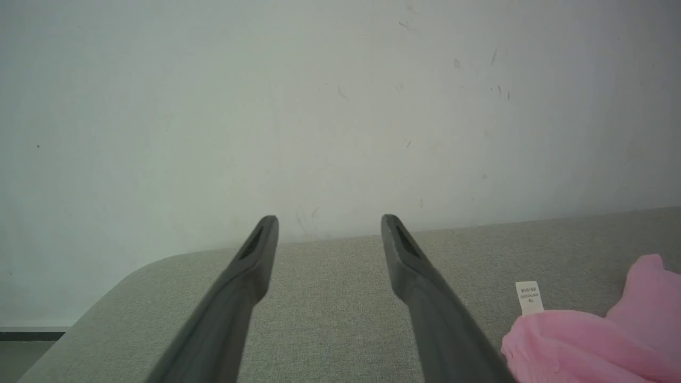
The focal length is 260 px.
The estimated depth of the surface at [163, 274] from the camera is 0.417m.
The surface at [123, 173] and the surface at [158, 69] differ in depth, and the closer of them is the surface at [158, 69].
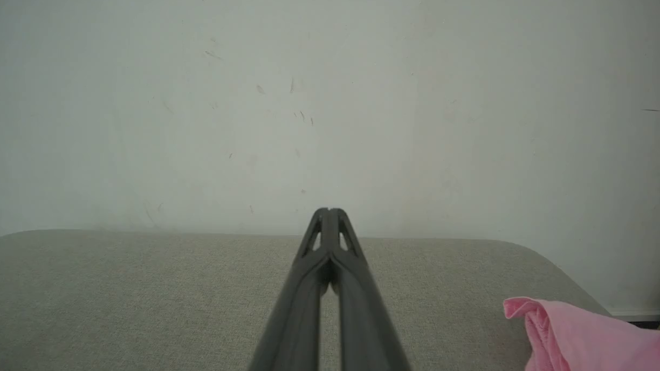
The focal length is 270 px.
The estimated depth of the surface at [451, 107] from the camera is 0.495m.
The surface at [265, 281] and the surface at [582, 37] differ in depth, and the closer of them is the surface at [265, 281].
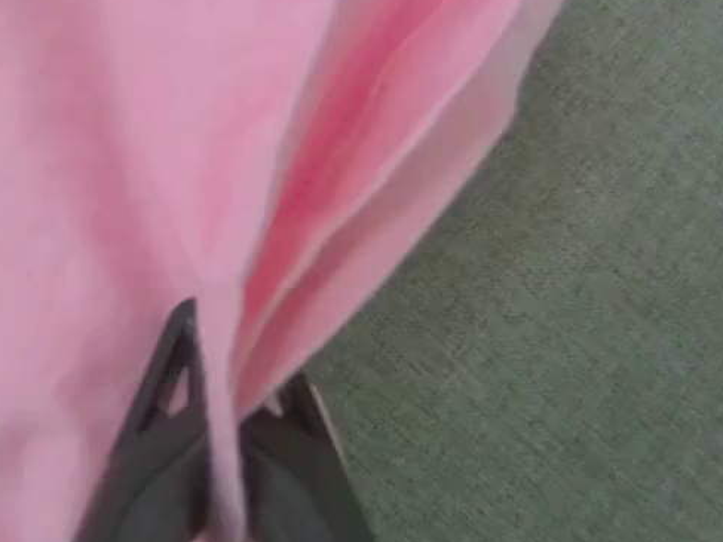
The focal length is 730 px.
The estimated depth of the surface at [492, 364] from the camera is 0.150m.
